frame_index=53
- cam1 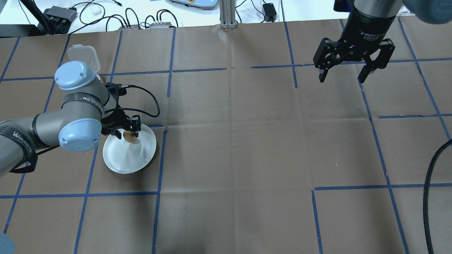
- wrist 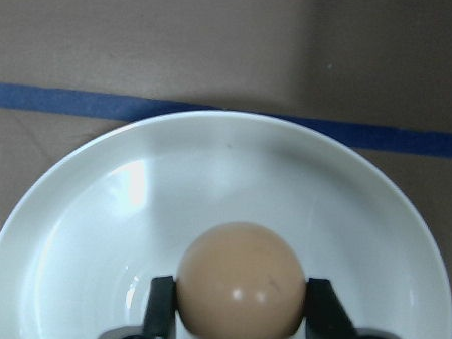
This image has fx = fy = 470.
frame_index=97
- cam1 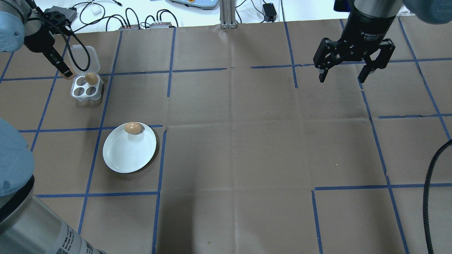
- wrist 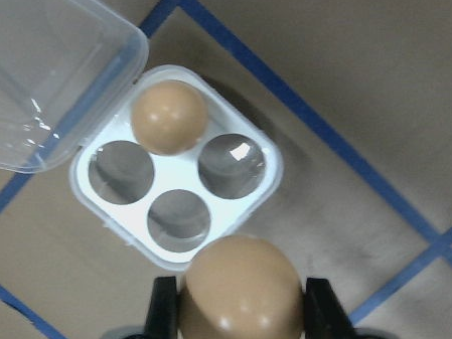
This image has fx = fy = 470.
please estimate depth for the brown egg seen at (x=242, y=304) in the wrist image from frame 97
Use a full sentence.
The image puts the brown egg seen at (x=242, y=304) in the wrist image from frame 97 at a depth of 0.139 meters.
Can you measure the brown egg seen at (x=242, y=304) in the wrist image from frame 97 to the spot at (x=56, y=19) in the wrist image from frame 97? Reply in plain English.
Straight-line distance, the brown egg seen at (x=242, y=304) in the wrist image from frame 97 to the spot at (x=56, y=19) in the wrist image from frame 97: 0.216 meters.
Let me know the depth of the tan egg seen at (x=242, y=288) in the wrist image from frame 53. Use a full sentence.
The distance between the lens and the tan egg seen at (x=242, y=288) in the wrist image from frame 53 is 0.132 meters.
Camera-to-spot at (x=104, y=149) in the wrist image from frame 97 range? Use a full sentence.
The z-distance from the camera to the spot at (x=104, y=149) in the wrist image from frame 97 is 0.287 meters.
